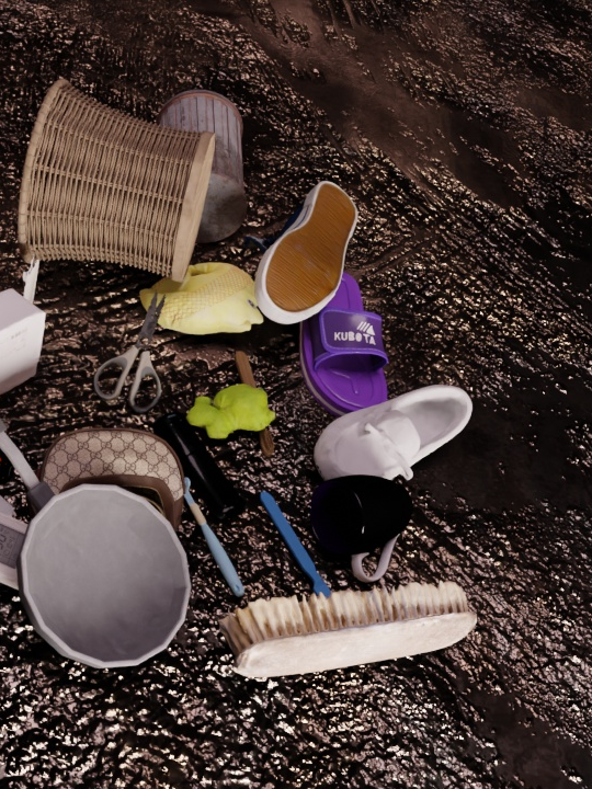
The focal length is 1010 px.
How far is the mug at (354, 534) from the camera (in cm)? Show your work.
Edge pixels: (363, 475), (363, 583)
Physical size ≈ 12.0 cm
Size in the image = 583 - 475 = 108 px
Distance = focal length × physical size / size in the image = 1010 × 12.0 / 108 = 112.2 cm
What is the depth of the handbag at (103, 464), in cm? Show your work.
Edge pixels: (47, 451), (184, 491)
Physical size ≈ 14.9 cm
Size in the image = √((184 - 47)² + (491 - 451)²) = 143 px
Distance = focal length × physical size / size in the image = 1010 × 14.9 / 143 = 105.2 cm
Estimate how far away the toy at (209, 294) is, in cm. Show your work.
Edge pixels: (141, 301), (254, 296)
Physical size ≈ 14.7 cm
Size in the image = √((254 - 141)² + (301 - 296)²) = 113 px
Distance = focal length × physical size / size in the image = 1010 × 14.7 / 113 = 131.4 cm
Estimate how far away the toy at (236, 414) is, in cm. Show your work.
Edge pixels: (186, 419), (268, 402)
Physical size ≈ 9.8 cm
Size in the image = √((268 - 186)² + (419 - 402)²) = 84 px
Distance = focal length × physical size / size in the image = 1010 × 9.8 / 84 = 117.8 cm
